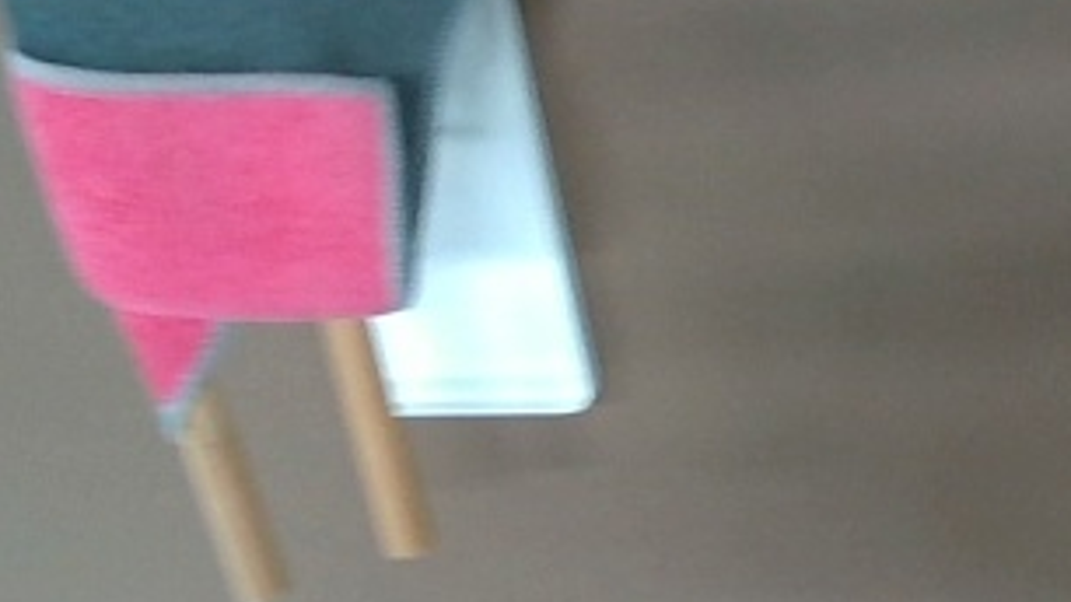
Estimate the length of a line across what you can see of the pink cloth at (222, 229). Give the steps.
Physical size ≈ 9.3 cm
Endpoints: (61, 237), (400, 221)
Size in pixels = √((400 − 61)² + (237 − 221)²) = 339 px
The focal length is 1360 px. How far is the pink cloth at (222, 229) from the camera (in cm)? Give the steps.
Distance = focal length × physical size ÷ size in pixels = 1360 × 9.3 ÷ 339 = 37.3 cm
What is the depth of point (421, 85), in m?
0.392
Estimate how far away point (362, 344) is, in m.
0.406
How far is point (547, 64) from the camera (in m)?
0.467
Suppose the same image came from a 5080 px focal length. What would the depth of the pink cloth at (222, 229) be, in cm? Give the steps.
Distance = focal length × physical size ÷ size in pixels = 5080 × 9.3 ÷ 339 = 139.4 cm
